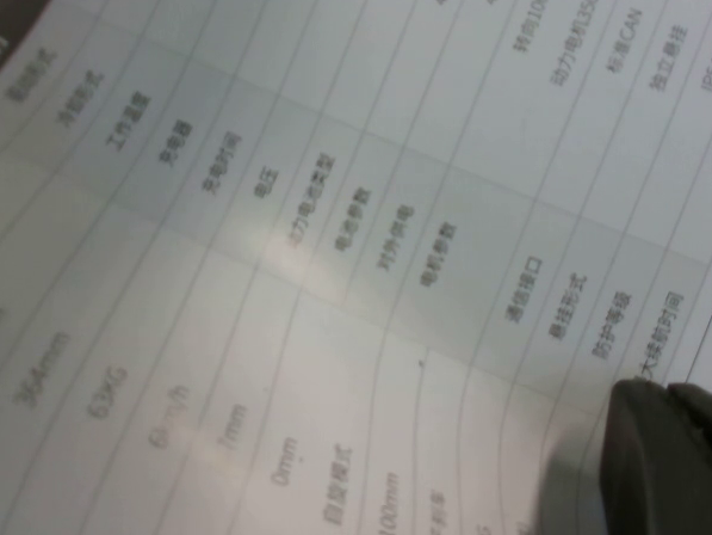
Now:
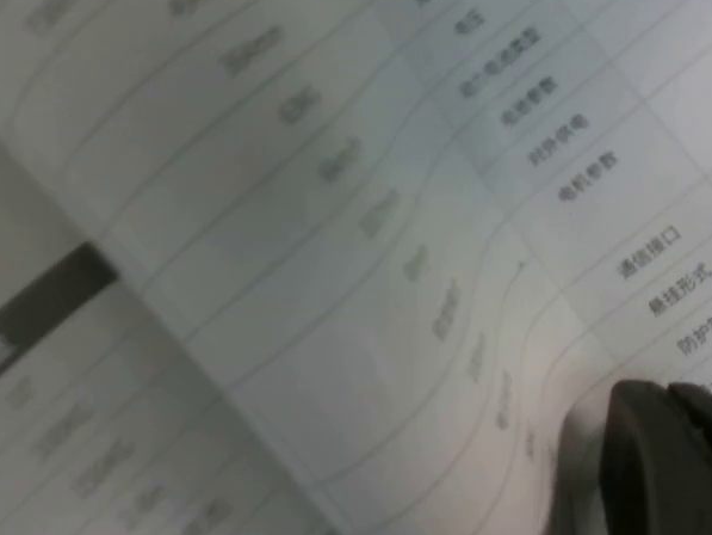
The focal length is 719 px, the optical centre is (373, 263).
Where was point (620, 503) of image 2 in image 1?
on the gripper
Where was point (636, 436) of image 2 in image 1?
on the gripper
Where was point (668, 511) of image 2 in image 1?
on the gripper
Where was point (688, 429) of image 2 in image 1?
on the gripper
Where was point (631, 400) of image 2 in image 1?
on the gripper
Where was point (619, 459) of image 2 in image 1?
on the gripper
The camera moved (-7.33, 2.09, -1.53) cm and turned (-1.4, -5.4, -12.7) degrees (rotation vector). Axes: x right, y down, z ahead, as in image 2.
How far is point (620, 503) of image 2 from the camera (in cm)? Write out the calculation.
Same point in image 1: it moves with the camera, so can't triangulate
Depth by eye ≈ 10.4 cm
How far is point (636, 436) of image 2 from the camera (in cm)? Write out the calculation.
Same point in image 1: it moves with the camera, so can't triangulate
Depth by eye ≈ 9.6 cm
